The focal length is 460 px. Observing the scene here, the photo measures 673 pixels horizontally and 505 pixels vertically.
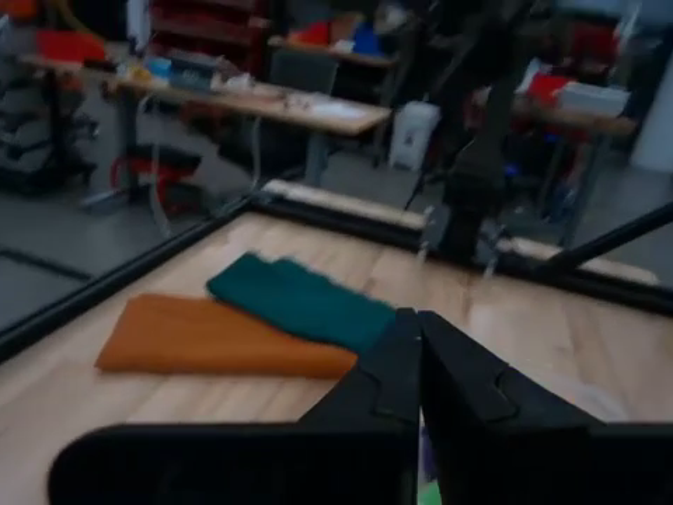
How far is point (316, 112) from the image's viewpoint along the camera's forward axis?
231.6cm

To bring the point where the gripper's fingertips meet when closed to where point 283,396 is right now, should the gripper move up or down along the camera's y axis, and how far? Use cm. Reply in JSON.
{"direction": "down", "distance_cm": 11.1}

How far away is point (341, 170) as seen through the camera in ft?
13.083

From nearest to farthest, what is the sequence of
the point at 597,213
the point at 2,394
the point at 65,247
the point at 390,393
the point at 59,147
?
the point at 390,393, the point at 2,394, the point at 65,247, the point at 59,147, the point at 597,213

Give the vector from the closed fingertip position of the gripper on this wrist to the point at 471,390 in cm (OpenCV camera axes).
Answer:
(0.0, 0.0, -4.3)

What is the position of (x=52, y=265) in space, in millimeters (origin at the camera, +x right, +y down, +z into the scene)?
(-1304, 63, 2199)

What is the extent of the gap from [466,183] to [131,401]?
500 millimetres

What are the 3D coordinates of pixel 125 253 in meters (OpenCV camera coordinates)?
(-1.068, 0.005, 2.403)

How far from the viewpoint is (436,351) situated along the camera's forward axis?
0.081m

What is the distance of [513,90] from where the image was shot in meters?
0.655

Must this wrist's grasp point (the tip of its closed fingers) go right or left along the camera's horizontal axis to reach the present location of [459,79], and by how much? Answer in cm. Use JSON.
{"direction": "right", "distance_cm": 8.0}

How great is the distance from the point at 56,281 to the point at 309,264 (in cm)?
185.8

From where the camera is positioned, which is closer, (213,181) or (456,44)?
(456,44)

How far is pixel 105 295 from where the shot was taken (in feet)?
1.706

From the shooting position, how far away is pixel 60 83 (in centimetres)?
291.5

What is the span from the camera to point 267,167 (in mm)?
2767

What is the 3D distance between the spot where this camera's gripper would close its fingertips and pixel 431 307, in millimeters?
496

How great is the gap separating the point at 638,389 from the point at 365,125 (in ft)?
6.269

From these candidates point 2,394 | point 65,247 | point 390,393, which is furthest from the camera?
point 65,247

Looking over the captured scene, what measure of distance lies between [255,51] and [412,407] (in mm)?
4525

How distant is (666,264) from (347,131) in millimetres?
2254

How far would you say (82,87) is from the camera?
3.112 m

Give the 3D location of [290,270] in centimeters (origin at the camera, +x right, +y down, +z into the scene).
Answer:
(-5.8, 2.3, 59.7)

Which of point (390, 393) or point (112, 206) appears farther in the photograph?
point (112, 206)

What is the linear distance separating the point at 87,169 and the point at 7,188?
45.9cm

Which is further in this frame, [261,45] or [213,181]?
[261,45]

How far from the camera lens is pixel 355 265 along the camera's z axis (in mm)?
676
